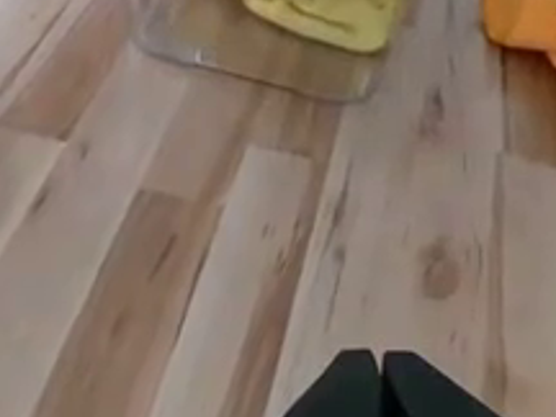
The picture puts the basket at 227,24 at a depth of 50.1 centimeters.
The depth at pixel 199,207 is 41.3 centimeters.
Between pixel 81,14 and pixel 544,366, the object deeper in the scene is pixel 81,14.
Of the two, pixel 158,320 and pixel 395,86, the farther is pixel 395,86.
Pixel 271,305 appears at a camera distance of 37.8 centimeters.
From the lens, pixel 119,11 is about 51.8 centimeters away.
